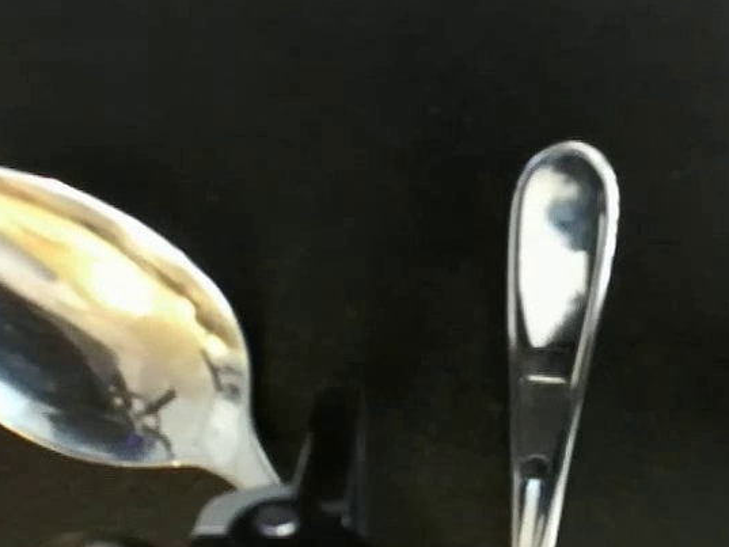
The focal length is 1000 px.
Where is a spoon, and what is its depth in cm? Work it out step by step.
Pixel: (63, 314)
Endpoints: (17, 433), (126, 215)
Size in pixels = √((126 − 17)² + (433 − 215)²) = 244 px
Actual size ≈ 3.6 cm
Depth = focal length × actual size ÷ size in pixels = 1000 × 3.6 ÷ 244 = 14.8 cm
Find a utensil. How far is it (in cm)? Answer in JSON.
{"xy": [569, 194], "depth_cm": 16.1}
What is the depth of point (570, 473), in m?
0.172
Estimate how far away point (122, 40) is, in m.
0.157
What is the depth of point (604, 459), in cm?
17.1
